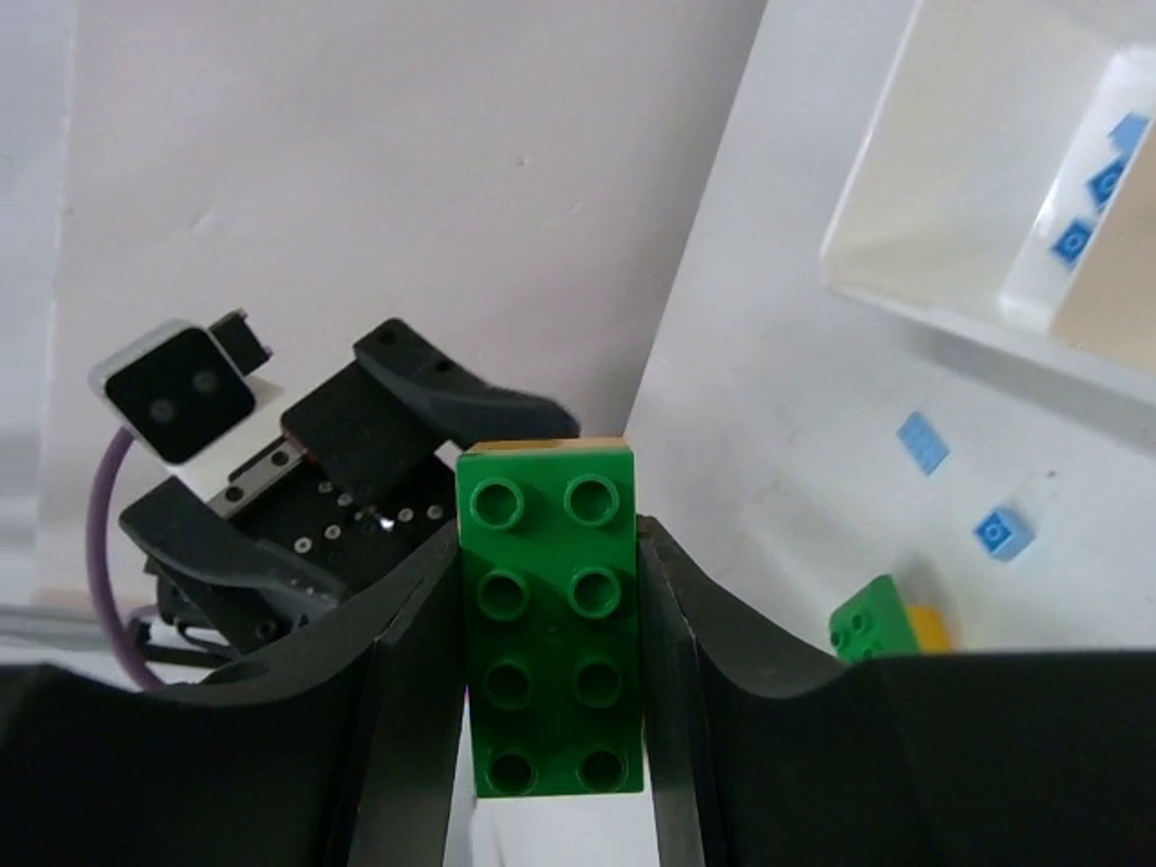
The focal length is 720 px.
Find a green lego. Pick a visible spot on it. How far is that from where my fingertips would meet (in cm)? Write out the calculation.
Where the fingertips would meet: at (556, 531), depth ≈ 14.9 cm
Green lego: at (548, 533), depth ≈ 12.4 cm
Ahead = object depth - fingertip depth = 12.4 - 14.9 = -2.5 cm
Right of the fingertips ≈ -0.1 cm
Down from the fingertips ≈ -0.3 cm
Straight-line distance = √(ahead² + right² + down²) = √((-2.5)² + (-0.1)² + (-0.3)²) = 2.5 cm
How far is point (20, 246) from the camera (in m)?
0.650
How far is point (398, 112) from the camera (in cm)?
65.3
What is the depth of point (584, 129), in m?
0.697
